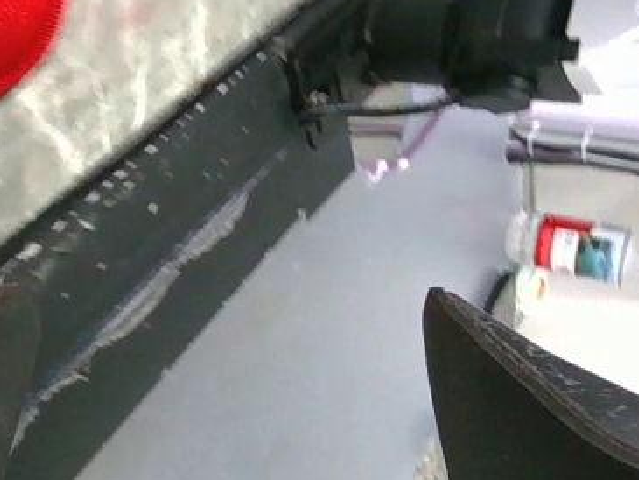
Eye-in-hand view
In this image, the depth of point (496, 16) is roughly 44.1 cm.
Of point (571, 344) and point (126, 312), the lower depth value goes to point (126, 312).
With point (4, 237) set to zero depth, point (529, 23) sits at 12.3 cm.
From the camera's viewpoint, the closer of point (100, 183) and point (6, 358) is point (6, 358).
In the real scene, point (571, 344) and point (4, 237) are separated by 77.6 cm, point to point.
